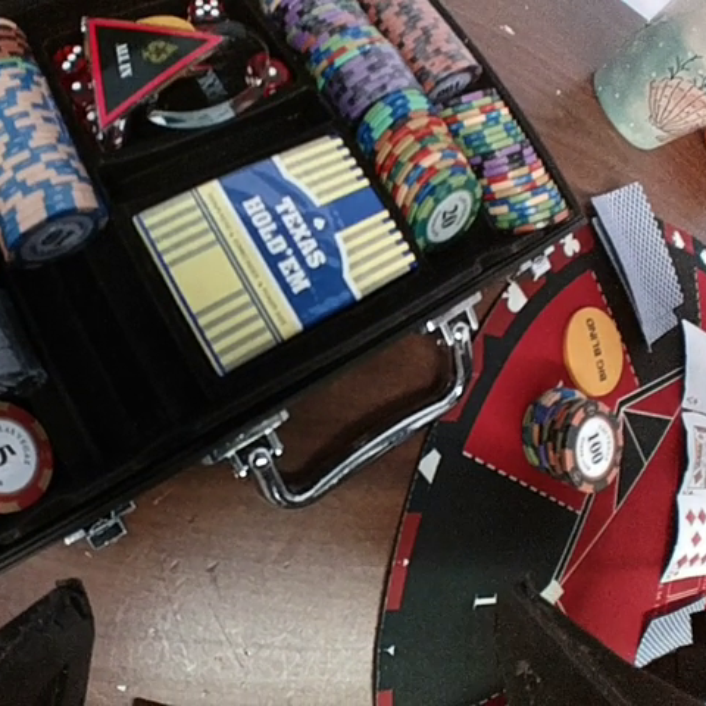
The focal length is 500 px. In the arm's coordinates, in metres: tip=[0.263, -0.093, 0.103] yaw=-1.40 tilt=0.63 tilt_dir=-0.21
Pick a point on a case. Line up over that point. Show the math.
Case: pixel (133, 408)
Where the gripper would land: (232, 536)
Offset right in the image ≈ -0.037 m
Offset up in the image ≈ 0.048 m
Image right, in the arm's axes = (cos(yaw), sin(yaw)) = (cos(-1.40), sin(-1.40)) = (0.170, -0.985)
Image up, in the arm's axes = (-sin(yaw), cos(yaw)) = (0.985, 0.170)
Move = offset right × image right + offset up × image up = -0.037 × (0.170, -0.985) + 0.048 × (0.985, 0.170) = (0.041, 0.045) m
New position = tip + move = (0.263, -0.093) + (0.041, 0.045) = (0.304, -0.048) m
Length of the move = √(0.041² + 0.045²) = 0.061 m
Lined up before moving (within 0.02 m)? 0.061 ≥ 0.02, so no
